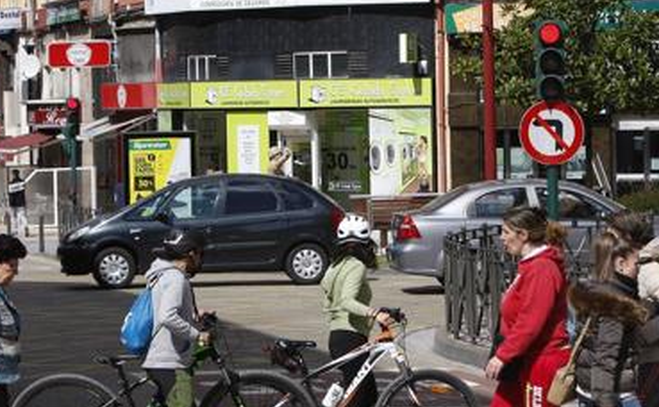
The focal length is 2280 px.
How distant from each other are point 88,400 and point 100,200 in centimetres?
4667

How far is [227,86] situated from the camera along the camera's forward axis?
5057 centimetres

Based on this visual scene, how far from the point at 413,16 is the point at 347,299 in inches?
1377

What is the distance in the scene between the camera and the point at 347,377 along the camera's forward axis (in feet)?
46.1

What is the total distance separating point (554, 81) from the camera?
66.3ft

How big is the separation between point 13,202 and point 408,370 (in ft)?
126

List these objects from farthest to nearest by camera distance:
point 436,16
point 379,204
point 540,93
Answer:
1. point 436,16
2. point 379,204
3. point 540,93

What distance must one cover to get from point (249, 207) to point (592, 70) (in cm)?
1050

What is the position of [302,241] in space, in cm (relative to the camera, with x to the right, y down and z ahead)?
(-38, 55, 3246)

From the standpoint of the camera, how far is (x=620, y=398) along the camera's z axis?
465 inches

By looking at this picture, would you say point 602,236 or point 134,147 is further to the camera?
point 134,147

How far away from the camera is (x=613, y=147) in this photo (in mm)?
46996

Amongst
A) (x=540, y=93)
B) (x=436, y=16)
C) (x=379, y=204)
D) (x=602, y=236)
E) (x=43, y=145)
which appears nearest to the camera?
(x=602, y=236)

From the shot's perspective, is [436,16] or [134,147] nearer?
[134,147]

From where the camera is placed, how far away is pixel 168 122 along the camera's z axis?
173 ft

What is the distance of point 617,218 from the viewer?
12132 mm

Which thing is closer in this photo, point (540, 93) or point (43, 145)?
point (540, 93)

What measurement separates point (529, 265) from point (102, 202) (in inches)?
1876

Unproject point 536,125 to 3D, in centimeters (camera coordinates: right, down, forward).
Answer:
(191, -71, 2100)

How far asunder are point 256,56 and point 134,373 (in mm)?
30297

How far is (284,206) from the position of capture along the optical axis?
32569mm

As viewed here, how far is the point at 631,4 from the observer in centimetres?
4311

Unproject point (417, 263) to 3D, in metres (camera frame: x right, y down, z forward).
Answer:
(1.12, 0.76, 29.07)
